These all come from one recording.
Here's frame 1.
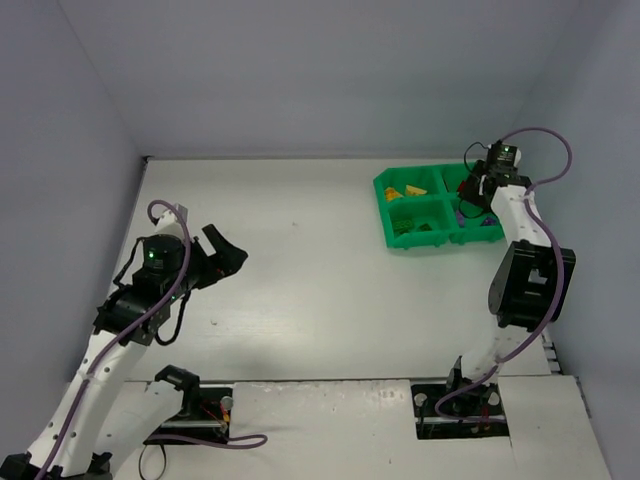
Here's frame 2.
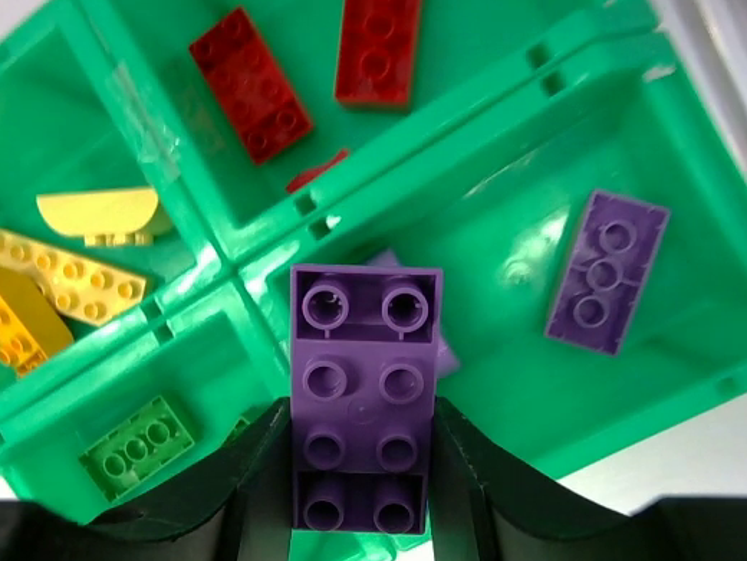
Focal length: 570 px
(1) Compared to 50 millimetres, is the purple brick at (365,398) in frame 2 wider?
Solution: No
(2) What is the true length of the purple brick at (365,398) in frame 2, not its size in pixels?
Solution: Approx. 61 millimetres
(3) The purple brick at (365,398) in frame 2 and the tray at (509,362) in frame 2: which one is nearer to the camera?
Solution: The purple brick
